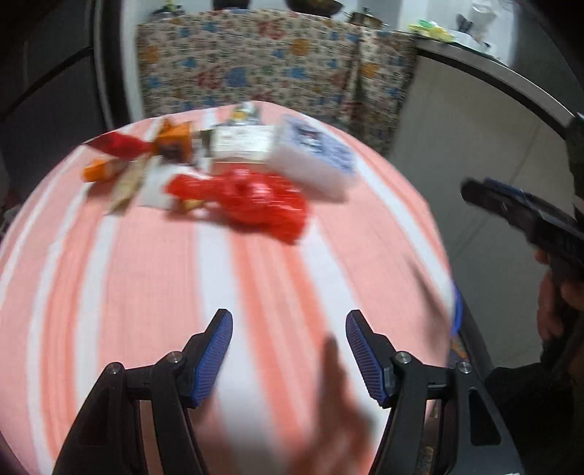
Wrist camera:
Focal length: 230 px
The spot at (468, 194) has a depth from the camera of 12.2 centimeters.
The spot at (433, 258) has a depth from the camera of 18.4 centimeters.
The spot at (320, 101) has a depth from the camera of 86.3 centimeters.
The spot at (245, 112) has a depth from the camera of 27.9 centimeters.
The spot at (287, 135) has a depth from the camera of 16.8 centimeters.
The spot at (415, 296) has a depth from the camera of 15.6 centimeters.
